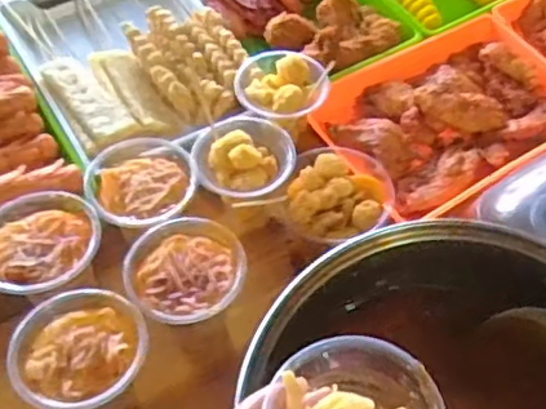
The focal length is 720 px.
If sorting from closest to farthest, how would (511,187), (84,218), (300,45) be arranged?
(84,218) → (511,187) → (300,45)

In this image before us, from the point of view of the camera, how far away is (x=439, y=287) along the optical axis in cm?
62.1

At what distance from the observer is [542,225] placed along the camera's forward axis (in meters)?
0.704

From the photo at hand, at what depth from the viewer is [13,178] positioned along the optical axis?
728mm

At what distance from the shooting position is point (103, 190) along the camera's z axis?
2.255 ft

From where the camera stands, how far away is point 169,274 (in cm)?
62.4

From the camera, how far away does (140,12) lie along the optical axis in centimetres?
90.7

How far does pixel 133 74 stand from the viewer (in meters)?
0.870

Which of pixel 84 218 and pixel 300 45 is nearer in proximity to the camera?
pixel 84 218

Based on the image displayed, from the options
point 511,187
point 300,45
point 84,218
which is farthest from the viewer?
point 300,45

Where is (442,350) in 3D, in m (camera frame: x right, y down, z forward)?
(0.142, 0.122, 0.601)

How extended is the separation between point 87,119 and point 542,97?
52.6cm

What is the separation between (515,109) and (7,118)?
1.847 ft

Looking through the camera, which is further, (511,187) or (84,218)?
(511,187)

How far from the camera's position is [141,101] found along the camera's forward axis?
84.8 cm

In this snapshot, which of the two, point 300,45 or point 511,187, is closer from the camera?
point 511,187

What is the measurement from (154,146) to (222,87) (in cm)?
14.6

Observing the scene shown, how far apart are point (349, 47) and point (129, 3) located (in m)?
0.279

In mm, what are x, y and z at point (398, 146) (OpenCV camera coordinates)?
(135, -62, 767)

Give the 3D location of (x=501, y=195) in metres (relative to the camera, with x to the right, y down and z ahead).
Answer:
(0.233, -0.009, 0.716)

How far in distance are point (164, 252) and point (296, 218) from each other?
0.463 feet

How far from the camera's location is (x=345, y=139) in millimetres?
841

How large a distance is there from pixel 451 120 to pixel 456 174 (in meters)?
0.064
